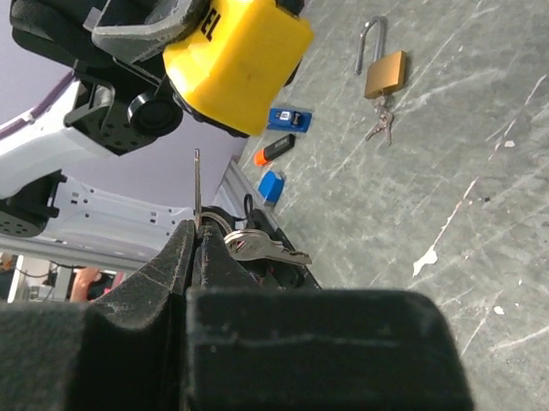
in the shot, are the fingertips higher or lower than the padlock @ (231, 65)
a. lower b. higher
a.

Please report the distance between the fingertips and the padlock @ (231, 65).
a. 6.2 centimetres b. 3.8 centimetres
a.

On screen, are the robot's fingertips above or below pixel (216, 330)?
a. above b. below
a.

